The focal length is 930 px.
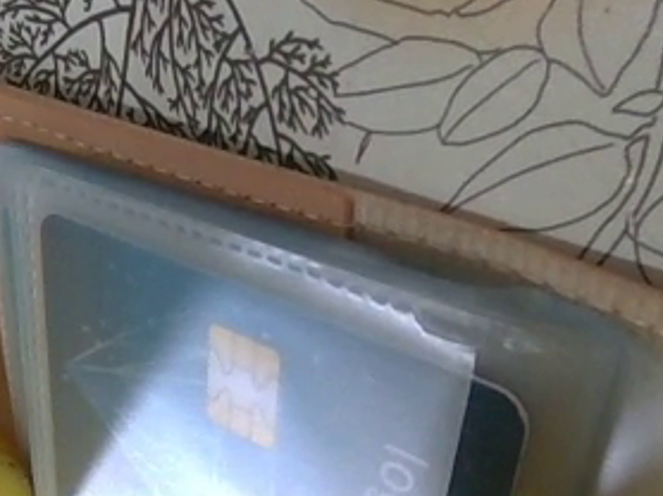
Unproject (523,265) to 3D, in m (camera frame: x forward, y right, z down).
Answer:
(0.079, 0.016, 0.002)

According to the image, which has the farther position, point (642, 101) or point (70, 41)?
point (70, 41)

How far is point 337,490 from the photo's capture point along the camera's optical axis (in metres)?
0.087

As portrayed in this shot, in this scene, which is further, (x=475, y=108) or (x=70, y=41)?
(x=70, y=41)

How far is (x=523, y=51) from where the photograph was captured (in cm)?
7.5

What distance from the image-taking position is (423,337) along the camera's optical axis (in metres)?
0.077

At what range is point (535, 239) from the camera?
78 millimetres

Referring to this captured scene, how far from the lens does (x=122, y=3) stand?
0.321ft

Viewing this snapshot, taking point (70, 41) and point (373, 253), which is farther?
point (70, 41)

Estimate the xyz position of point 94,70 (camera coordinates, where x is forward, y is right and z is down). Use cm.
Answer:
(10.3, -2.6, -1.9)

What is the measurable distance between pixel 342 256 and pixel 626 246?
0.024m

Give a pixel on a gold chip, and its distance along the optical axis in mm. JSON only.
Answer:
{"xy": [244, 385], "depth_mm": 91}

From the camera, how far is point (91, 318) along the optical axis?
0.103 metres

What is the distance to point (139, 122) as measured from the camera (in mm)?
102

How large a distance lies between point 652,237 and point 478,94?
0.018m

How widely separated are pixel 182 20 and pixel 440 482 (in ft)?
0.167

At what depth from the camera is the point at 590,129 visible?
0.241ft

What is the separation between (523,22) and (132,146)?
0.046m
